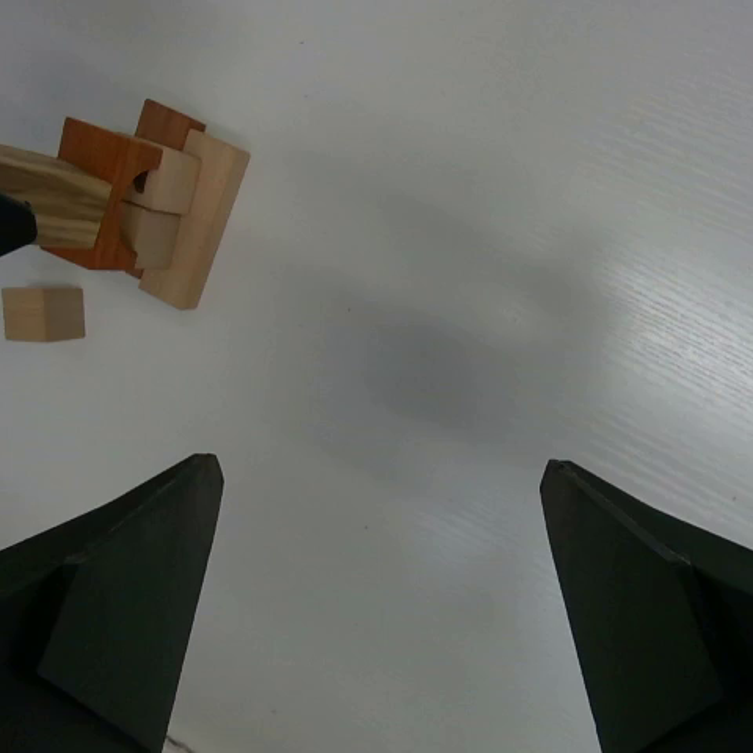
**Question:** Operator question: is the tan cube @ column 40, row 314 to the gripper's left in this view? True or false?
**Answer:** True

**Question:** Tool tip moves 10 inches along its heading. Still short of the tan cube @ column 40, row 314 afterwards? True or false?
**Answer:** False

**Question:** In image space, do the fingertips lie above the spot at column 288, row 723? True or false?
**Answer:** True

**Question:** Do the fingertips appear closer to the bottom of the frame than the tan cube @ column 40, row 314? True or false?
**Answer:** True

